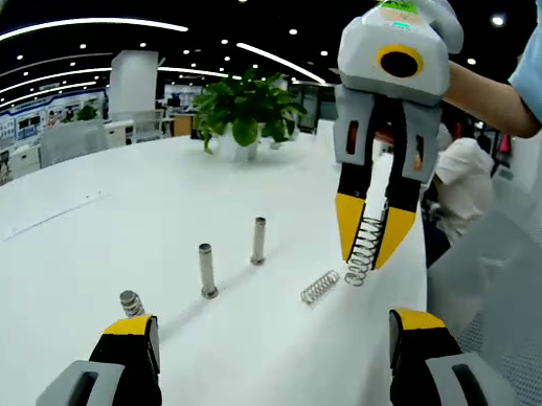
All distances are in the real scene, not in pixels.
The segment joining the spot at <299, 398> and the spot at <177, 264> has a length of 20 cm.
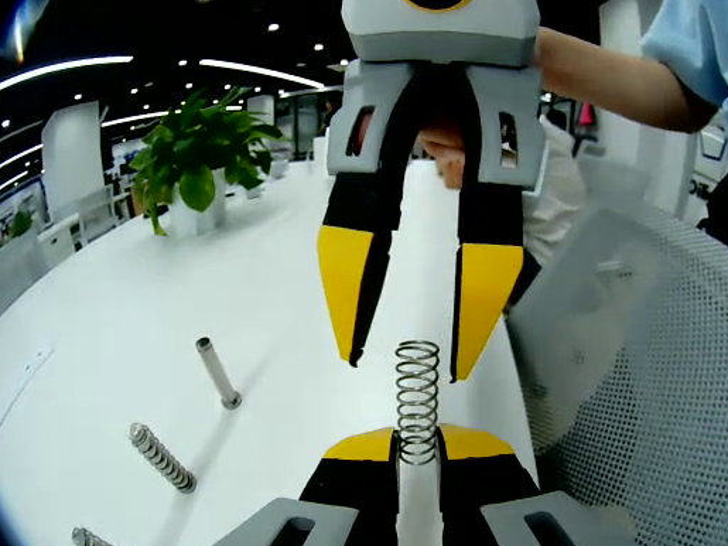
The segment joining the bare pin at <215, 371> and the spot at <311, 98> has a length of 603 cm.
